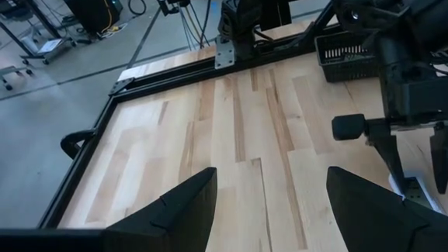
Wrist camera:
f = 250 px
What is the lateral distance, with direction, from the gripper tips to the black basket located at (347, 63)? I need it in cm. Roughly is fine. right by 16 cm
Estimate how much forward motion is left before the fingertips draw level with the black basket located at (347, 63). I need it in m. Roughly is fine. approx. 0.37 m
